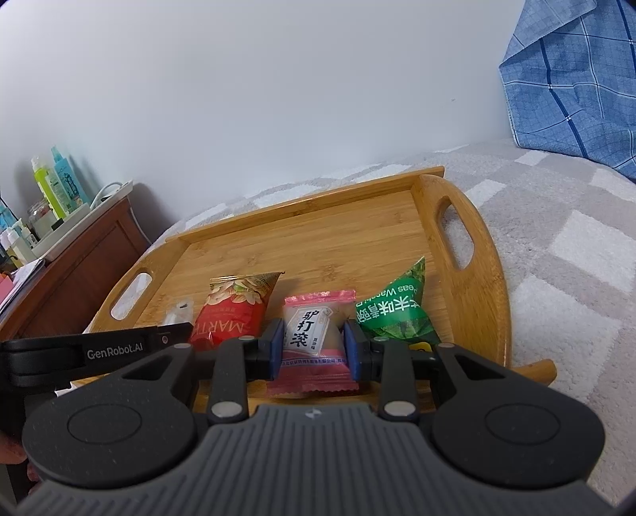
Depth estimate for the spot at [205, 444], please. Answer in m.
0.044
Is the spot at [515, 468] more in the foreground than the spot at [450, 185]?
Yes.
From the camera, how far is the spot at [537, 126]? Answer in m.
0.344
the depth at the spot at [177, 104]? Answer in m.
0.500
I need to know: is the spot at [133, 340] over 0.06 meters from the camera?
Yes.
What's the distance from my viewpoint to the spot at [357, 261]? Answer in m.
0.238
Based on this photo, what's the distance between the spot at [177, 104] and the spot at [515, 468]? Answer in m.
0.655
